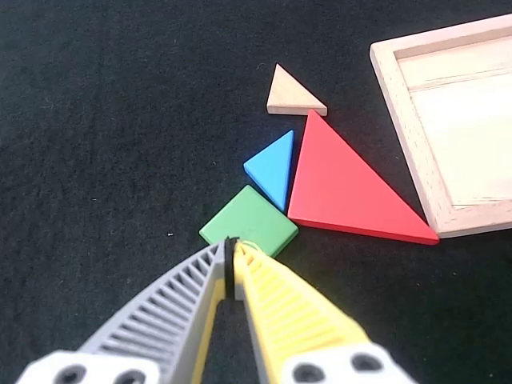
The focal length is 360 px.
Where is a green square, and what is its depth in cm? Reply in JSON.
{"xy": [249, 225], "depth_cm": 16.9}
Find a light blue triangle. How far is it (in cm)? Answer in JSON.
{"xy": [272, 167], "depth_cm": 18.0}
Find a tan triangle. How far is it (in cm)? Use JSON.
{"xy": [292, 94], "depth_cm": 20.1}
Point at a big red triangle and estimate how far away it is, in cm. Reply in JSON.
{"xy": [348, 188], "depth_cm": 16.9}
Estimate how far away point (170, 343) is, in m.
0.08
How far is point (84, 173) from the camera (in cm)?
21.3
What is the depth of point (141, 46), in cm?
25.0
